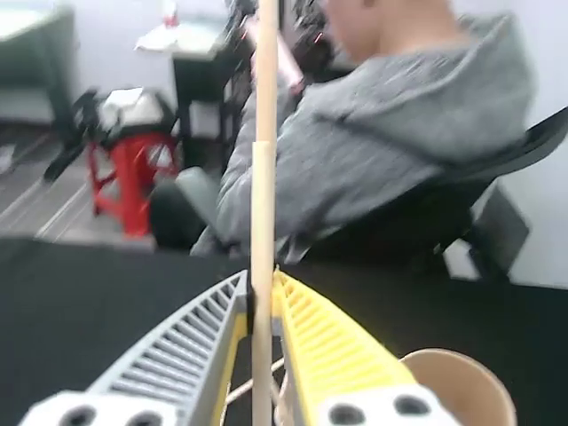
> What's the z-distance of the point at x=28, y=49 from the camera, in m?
Its depth is about 2.02 m.
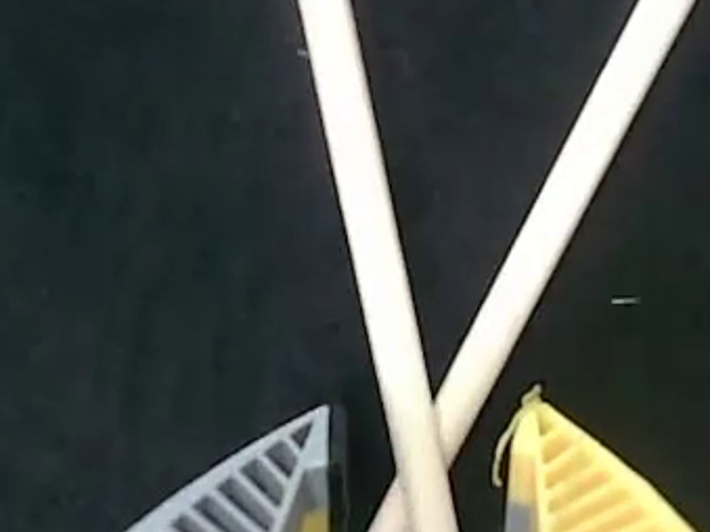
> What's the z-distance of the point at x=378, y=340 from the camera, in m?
Its depth is about 0.12 m.
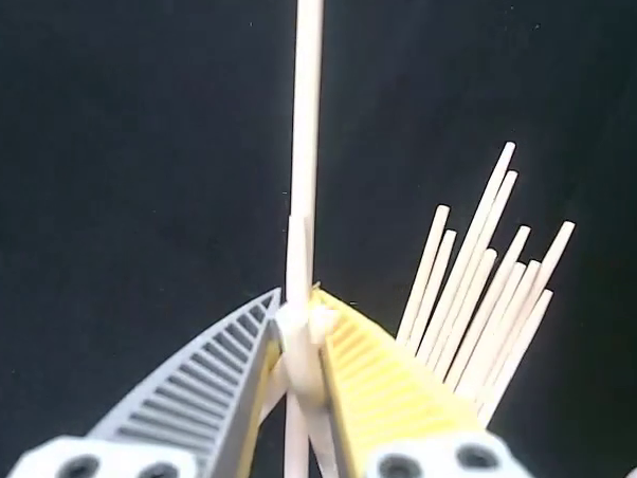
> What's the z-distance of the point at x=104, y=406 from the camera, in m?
Its depth is about 0.24 m.
